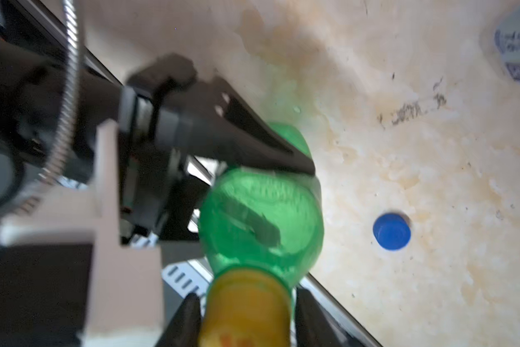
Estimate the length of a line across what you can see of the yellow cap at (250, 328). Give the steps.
Actual size ≈ 2.7 cm
Edge pixels: (201, 327), (289, 329)
Apparent size = √((289 - 201)² + (329 - 327)²) = 88 px
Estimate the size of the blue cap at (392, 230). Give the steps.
Actual size ≈ 3.2 cm
Edge pixels: (376, 239), (407, 224)
Apparent size = √((407 - 376)² + (239 - 224)²) = 34 px
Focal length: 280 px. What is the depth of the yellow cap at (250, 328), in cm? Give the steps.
Depth = focal length · actual size / apparent size = 280 · 2.7 / 88 = 8.6 cm
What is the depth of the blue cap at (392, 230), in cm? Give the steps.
Depth = focal length · actual size / apparent size = 280 · 3.2 / 34 = 26.4 cm
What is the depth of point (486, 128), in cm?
24.8
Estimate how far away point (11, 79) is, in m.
0.137
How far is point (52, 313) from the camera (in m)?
0.070
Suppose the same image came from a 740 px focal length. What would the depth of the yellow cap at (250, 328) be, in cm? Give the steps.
Depth = focal length · actual size / apparent size = 740 · 2.7 / 88 = 22.7 cm
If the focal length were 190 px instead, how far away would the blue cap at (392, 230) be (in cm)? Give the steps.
Depth = focal length · actual size / apparent size = 190 · 3.2 / 34 = 17.9 cm
